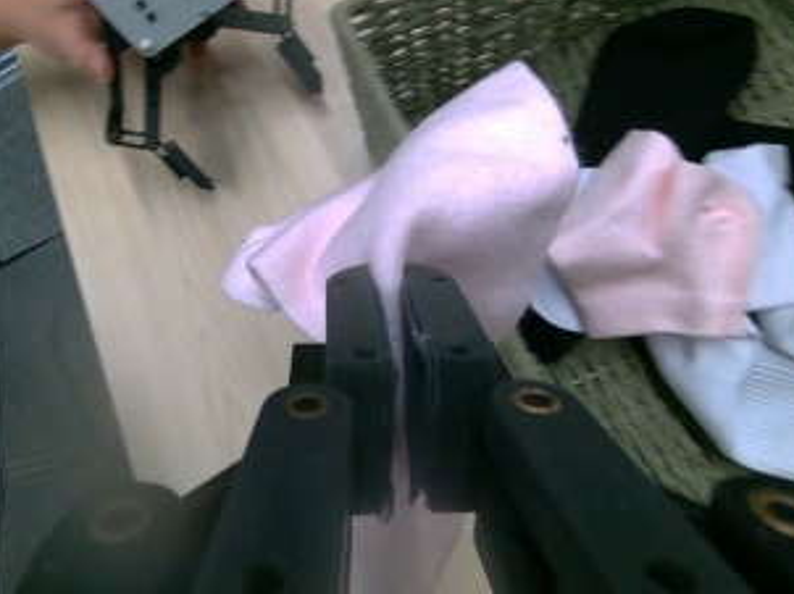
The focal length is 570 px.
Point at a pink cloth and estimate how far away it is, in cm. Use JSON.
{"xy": [655, 245], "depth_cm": 25.4}
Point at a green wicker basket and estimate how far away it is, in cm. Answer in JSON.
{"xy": [435, 27], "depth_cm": 28.8}
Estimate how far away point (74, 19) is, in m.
0.332
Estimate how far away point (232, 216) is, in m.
0.374
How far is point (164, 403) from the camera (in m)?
0.349
